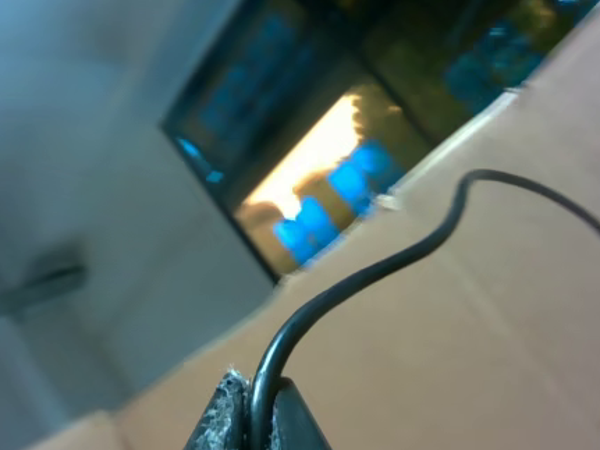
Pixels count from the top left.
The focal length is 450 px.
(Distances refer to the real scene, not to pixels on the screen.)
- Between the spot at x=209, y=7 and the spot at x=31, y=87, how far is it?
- Looks like 1.07 metres.
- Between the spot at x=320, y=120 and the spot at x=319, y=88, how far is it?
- Looks like 0.18 metres.
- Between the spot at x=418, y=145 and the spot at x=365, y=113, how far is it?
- Looks like 0.34 metres.
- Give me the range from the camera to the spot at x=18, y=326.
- I'd estimate 3.35 metres.
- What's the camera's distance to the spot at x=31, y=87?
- About 2.34 metres from the camera.
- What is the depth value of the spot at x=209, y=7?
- 2.55 metres from the camera.
